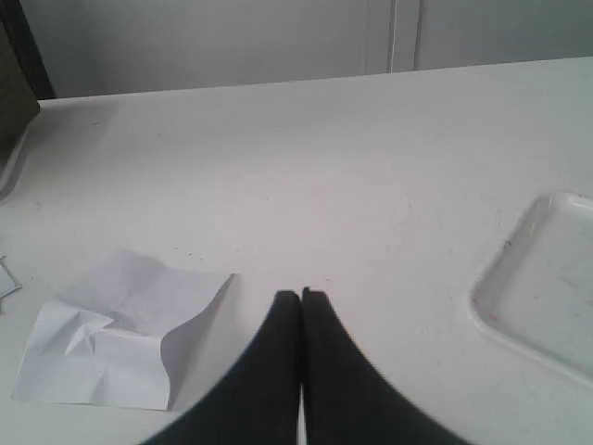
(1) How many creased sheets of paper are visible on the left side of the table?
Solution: One sheet
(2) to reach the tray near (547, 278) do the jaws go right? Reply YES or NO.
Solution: YES
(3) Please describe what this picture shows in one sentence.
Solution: The picture shows a white tabletop with a creased piece of white paper on the left, a pale tray partly visible on the right, and a dark, pointed gripper at the bottom centre.
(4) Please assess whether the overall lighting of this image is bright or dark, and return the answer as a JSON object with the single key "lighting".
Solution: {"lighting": "bright"}
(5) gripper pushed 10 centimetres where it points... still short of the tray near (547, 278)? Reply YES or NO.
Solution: YES
